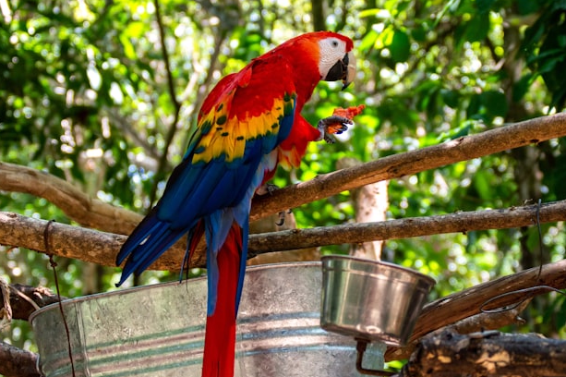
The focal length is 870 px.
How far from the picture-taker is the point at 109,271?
18.0ft

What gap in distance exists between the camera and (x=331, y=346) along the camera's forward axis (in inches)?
64.7

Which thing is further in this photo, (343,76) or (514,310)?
(343,76)

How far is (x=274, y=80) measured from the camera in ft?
7.32

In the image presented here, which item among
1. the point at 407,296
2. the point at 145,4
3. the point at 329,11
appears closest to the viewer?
the point at 407,296

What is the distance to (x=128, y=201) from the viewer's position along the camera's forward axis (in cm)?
410

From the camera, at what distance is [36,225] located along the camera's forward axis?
6.38 ft

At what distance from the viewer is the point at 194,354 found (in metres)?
1.69

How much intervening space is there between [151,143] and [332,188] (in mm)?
4382

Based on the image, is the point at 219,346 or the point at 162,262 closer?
the point at 219,346

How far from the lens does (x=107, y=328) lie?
1.68 metres

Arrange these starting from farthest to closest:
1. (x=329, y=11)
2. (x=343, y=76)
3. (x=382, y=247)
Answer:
(x=329, y=11)
(x=382, y=247)
(x=343, y=76)

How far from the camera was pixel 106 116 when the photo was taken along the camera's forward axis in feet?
16.5

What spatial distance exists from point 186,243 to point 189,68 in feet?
13.9

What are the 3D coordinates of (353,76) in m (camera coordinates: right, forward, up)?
(0.22, 2.65, 0.34)

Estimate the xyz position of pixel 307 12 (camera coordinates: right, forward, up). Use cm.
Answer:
(18, 613, 125)

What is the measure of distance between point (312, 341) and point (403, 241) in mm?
2663

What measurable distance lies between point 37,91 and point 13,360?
205 centimetres

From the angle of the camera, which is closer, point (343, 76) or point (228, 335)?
point (228, 335)

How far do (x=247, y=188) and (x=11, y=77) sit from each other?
2.15m

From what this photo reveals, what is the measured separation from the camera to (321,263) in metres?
1.41

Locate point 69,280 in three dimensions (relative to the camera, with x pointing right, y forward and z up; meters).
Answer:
(-1.55, 6.35, -0.67)

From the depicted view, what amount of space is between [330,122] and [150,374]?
0.85 metres
